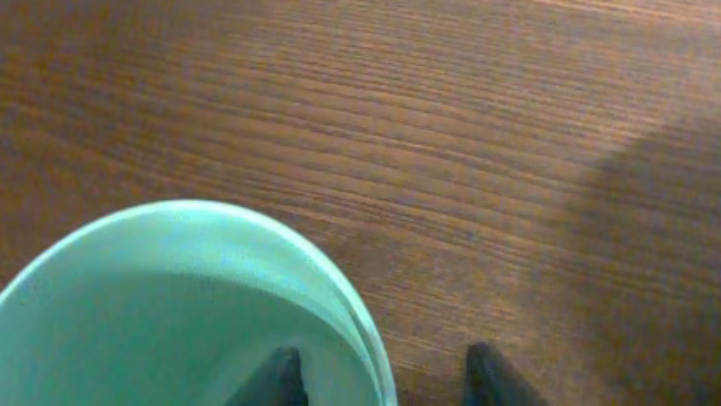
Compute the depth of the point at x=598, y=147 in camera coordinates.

193 mm

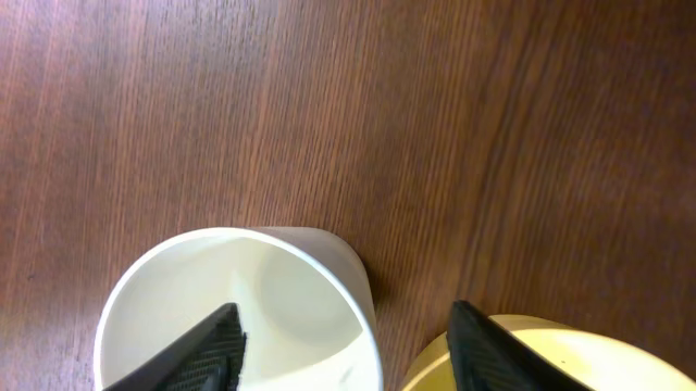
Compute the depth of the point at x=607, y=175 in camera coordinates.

155 mm

